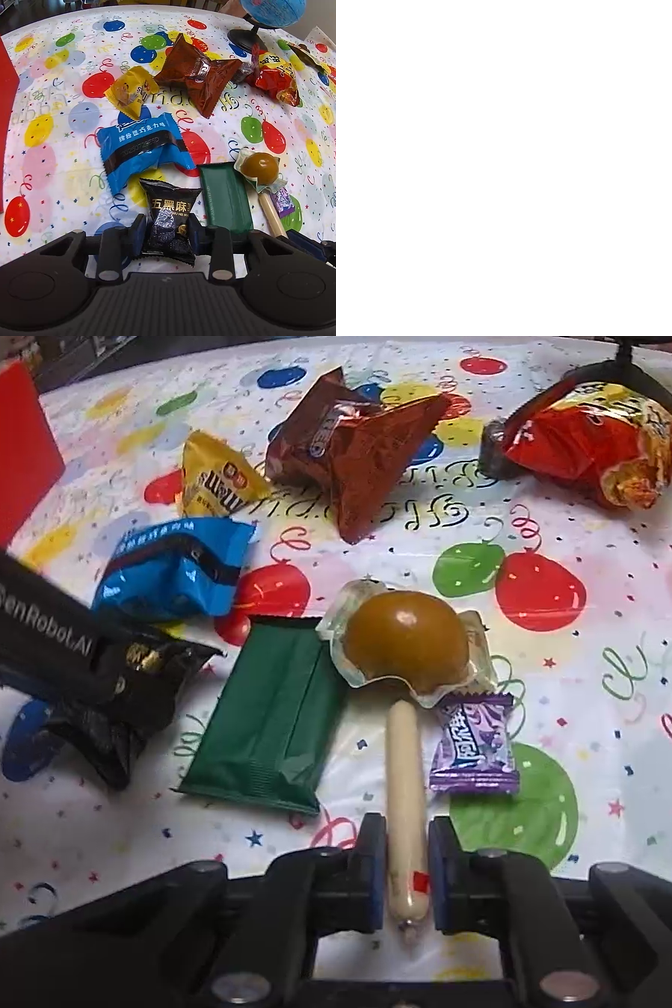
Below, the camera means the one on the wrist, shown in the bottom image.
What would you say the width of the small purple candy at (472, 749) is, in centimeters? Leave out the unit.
2.5
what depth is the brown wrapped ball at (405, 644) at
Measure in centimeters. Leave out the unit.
19.3
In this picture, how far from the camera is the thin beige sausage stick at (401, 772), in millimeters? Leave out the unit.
171
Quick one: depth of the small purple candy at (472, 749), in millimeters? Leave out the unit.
182
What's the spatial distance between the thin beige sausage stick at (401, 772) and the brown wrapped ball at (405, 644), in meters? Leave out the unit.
0.047
